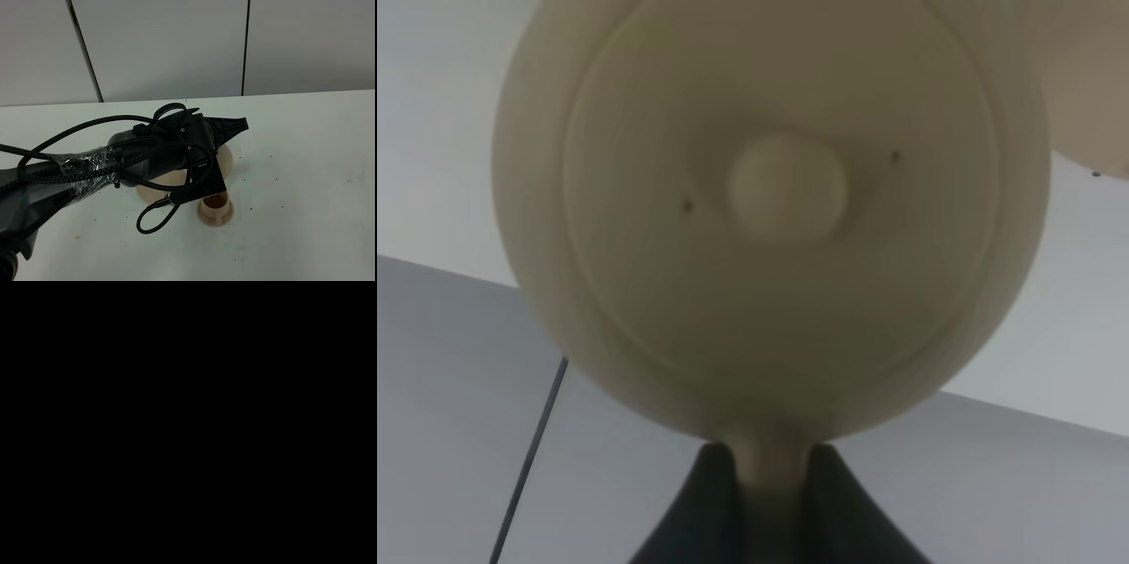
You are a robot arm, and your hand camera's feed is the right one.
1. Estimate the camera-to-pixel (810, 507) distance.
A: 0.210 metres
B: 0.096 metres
B: 0.096 metres
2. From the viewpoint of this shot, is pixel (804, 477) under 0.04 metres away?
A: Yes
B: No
B: No
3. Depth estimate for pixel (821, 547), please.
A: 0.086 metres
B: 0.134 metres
A: 0.086 metres
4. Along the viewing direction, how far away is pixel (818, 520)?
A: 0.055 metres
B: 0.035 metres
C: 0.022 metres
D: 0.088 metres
D: 0.088 metres
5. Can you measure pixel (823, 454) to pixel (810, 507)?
0.011 metres
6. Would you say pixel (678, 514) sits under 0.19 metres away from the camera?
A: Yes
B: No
A: Yes
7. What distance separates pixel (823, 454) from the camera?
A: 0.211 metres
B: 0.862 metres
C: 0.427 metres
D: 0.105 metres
D: 0.105 metres
